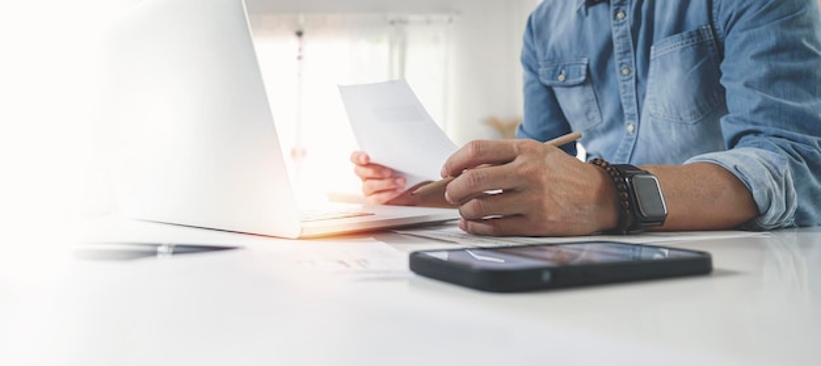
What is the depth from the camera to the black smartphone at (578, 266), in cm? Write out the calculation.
Edges: (415, 274), (711, 258)
Physical size across the view: about 15.8 cm
Apparent size = sqrt((711 - 415)^2 + (274 - 258)^2) = 296 px
Focal length: about 660 px
Distance = focal length * physical size / apparent size = 660 * 15.8 / 296 = 35.2 cm
